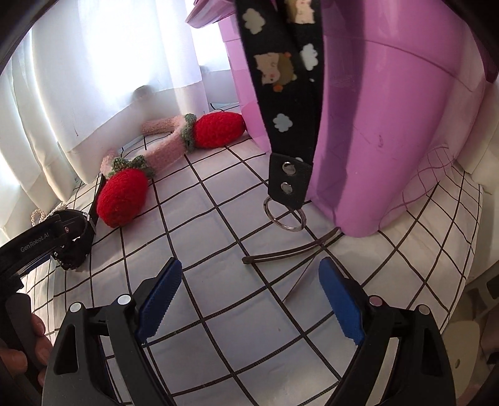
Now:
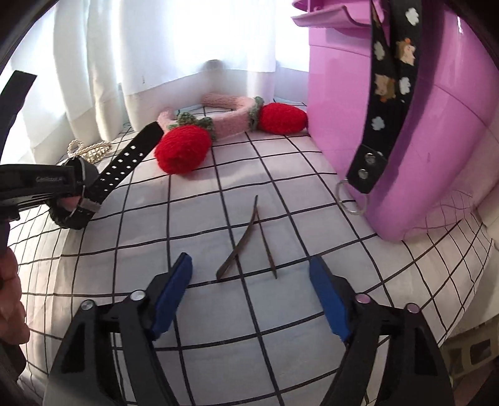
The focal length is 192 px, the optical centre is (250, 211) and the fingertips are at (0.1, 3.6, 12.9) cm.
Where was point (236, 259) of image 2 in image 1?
[195, 303]
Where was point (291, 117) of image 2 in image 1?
[225, 126]
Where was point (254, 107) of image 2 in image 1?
[185, 127]
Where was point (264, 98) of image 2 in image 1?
[195, 112]
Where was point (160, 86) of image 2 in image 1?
[94, 133]
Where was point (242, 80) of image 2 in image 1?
[172, 99]
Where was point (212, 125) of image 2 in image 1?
[145, 162]
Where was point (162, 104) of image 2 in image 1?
[103, 149]
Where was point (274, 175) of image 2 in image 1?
[217, 199]
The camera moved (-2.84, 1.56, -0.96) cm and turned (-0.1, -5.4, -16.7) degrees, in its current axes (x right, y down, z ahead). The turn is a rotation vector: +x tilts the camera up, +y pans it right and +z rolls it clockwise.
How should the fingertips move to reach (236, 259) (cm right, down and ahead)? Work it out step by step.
Match in image 1: (195, 303)
Lens distortion: too large to triangulate
Depth: about 11.0 cm
Right of the camera = (x - centre x) * depth / focal length = (236 - 250) * 11.0 / 192 = -0.8 cm
Down from the camera = (y - centre y) * depth / focal length = (259 - 211) * 11.0 / 192 = 2.8 cm
From the fingertips = (right, down, depth) - fingertips = (-0.8, 2.8, 11.0) - (0.1, 3.6, 12.9) = (-0.9, -0.8, -1.9) cm
Between the fingers? maybe
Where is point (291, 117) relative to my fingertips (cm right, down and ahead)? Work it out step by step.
Match in image 1: (225, 126)
Lens distortion: too large to triangulate
Depth: about 20.1 cm
Right of the camera: about 4.7 cm
Down from the camera: about -11.0 cm
From the fingertips = (right, down, depth) - fingertips = (4.7, -11.0, 20.1) - (0.1, 3.6, 12.9) = (4.6, -14.6, 7.2) cm
Between the fingers? no
